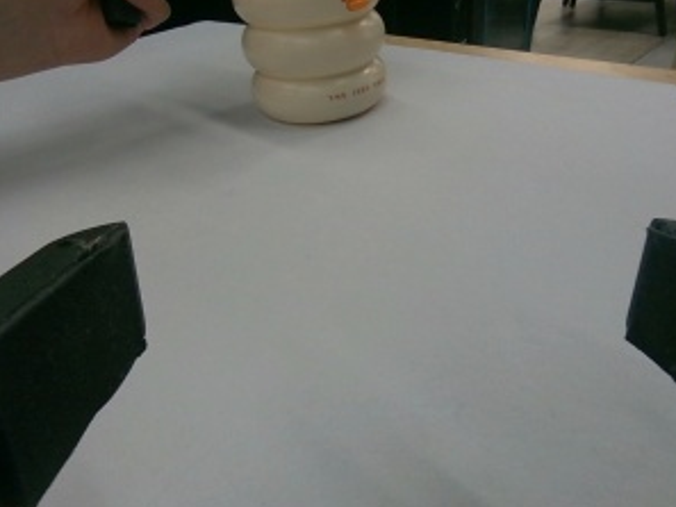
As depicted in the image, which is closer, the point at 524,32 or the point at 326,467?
the point at 326,467

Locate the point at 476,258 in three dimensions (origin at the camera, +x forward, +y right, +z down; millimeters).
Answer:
(218, 62, 2)

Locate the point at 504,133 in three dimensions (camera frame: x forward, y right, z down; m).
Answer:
(0.318, 0.108, -0.079)

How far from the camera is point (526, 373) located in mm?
166

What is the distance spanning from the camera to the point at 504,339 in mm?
179

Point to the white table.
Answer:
(415,317)

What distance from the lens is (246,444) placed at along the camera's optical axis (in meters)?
0.156

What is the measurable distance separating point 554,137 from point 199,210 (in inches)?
8.65

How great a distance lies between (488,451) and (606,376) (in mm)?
50

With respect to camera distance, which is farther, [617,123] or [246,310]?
[617,123]

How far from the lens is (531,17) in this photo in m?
2.123

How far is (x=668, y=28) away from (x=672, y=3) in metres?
0.349

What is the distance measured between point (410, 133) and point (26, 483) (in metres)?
0.303

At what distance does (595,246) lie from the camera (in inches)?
8.48

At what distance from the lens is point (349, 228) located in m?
0.247

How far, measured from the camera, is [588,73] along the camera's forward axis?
388 millimetres

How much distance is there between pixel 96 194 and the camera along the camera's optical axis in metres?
0.304

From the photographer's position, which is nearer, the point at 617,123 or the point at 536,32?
the point at 617,123
